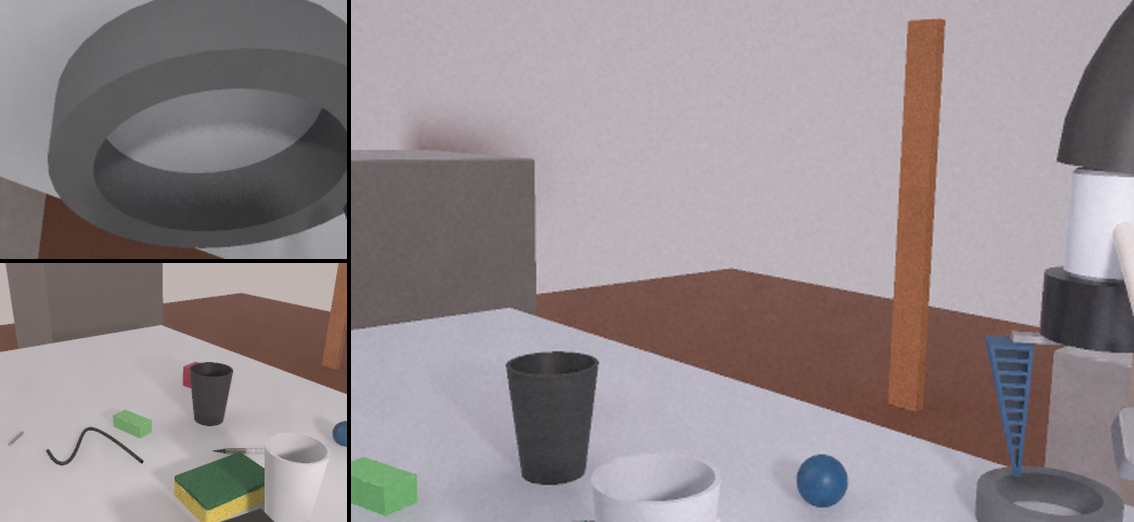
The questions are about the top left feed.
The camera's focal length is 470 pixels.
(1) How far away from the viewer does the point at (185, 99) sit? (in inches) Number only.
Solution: 6.3
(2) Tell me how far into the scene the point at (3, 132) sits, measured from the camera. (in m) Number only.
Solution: 0.166
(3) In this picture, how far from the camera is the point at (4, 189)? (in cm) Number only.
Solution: 159.4
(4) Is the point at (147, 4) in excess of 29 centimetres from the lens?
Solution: nope
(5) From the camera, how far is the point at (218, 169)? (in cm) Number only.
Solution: 19.4
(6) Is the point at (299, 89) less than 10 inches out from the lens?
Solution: yep
